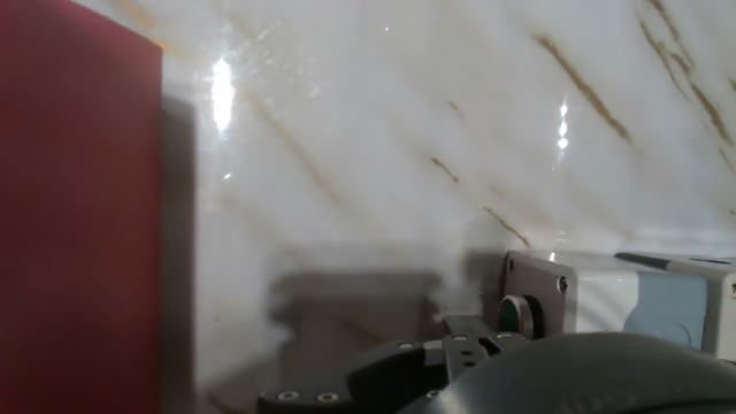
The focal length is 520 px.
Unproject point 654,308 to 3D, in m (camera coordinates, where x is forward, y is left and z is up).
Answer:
(0.249, -0.133, -0.047)

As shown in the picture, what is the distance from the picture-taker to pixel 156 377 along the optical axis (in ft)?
0.886

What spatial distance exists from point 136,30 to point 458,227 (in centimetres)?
20.0

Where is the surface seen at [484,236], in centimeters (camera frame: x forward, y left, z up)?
(30.7, -6.5, -1.6)

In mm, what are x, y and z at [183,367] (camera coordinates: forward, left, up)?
(273, 100, -83)

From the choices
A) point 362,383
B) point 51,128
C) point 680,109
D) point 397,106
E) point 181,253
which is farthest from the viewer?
point 680,109

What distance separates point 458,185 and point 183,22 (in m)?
0.171

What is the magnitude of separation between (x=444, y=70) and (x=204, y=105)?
0.133 metres

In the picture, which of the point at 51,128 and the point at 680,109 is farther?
the point at 680,109

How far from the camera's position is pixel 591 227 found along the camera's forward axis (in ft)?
1.059

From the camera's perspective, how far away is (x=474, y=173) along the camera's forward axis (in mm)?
304

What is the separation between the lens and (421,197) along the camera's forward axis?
297mm

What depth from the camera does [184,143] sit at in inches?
10.55

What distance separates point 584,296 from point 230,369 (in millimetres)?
184

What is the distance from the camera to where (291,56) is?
278 millimetres

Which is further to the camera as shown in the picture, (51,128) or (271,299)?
(271,299)

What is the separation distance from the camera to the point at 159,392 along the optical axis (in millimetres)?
271

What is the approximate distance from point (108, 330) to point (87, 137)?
0.082 m

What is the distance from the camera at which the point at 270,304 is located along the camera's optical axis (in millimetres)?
281

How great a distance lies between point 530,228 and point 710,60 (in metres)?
0.164

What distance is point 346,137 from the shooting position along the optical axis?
0.939 feet

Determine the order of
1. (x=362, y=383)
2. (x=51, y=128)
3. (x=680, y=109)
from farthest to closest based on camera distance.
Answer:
(x=680, y=109) → (x=51, y=128) → (x=362, y=383)
